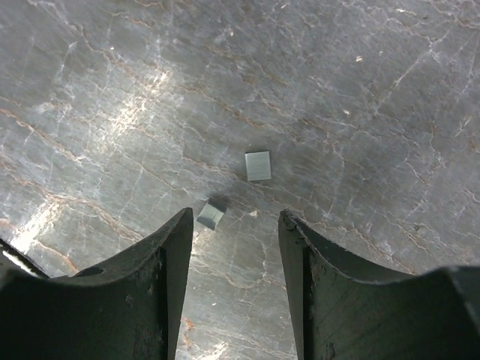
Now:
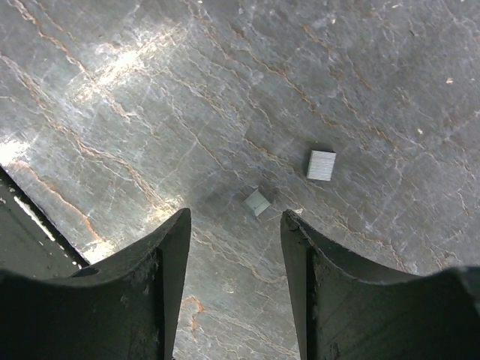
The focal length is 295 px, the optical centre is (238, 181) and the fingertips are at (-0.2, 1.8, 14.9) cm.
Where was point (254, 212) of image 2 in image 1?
[212, 223]
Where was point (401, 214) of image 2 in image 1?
[355, 196]
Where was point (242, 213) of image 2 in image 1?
[201, 226]
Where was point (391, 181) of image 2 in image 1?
[334, 165]
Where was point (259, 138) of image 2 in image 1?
[196, 153]
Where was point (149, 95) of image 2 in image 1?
[91, 138]
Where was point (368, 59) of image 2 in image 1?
[274, 58]
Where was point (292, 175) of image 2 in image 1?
[236, 180]
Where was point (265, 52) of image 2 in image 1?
[179, 77]
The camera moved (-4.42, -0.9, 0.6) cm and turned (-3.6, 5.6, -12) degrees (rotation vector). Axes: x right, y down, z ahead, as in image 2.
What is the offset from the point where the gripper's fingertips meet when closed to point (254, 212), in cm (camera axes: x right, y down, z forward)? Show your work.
Same point in image 1: (212, 223)
Lens distortion: small
With the camera's turn undone = (212, 223) rotated by (3.6, -5.6, 12) degrees = (177, 195)
Disparity in x = 177 − 254 = -77 px
Pixels from centre = 177 − 238 = -61 px
Depth = (focal length × move right − pixels from centre × move ahead) ÷ disparity = (295 × (-4.42) − (-61) × 0.6) ÷ (-77) = (-1303.9 − (-36.6)) ÷ (-77) = -1267.3 ÷ (-77) = 16.5 cm
Right of the camera = (x − centre x) × depth ÷ focal length = (254 − 238) × 16.5 ÷ 295 = 0.9 cm
Down from the camera = (y − centre y) × depth ÷ focal length = (212 − 181) × 16.5 ÷ 295 = 1.7 cm
Offset = (right, down, depth) − fingertips = (0.9, 1.7, 16.5) − (-0.2, 1.8, 14.9) = (1.1, -0.1, 1.6) cm
Between the fingers? maybe
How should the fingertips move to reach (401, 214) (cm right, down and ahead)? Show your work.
Same point in image 1: (355, 196)
Lens distortion: small
With the camera's turn undone = (355, 196) rotated by (3.6, -5.6, 12) degrees = (319, 198)
Disparity in x = 319 − 401 = -82 px
Pixels from centre = 319 − 238 = 81 px
Depth = (focal length × move right − pixels from centre × move ahead) ÷ disparity = (295 × (-4.42) − 81 × 0.6) ÷ (-82) = (-1303.9 − 48.6) ÷ (-82) = -1352.5 ÷ (-82) = 16.5 cm
Right of the camera = (x − centre x) × depth ÷ focal length = (401 − 238) × 16.5 ÷ 295 = 9.1 cm
Down from the camera = (y − centre y) × depth ÷ focal length = (214 − 181) × 16.5 ÷ 295 = 1.8 cm
Offset = (right, down, depth) − fingertips = (9.1, 1.8, 16.5) − (-0.2, 1.8, 14.9) = (9.3, 0.0, 1.6) cm
Between the fingers? no
